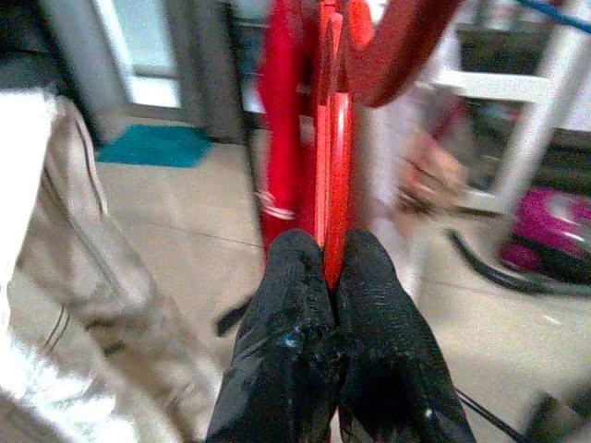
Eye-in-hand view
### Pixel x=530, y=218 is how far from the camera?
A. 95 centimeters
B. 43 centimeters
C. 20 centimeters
A

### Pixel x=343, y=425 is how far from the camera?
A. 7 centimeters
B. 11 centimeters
A

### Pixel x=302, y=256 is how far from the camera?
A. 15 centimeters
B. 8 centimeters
B

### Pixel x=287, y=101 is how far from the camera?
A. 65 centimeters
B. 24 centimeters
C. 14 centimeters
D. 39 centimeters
D

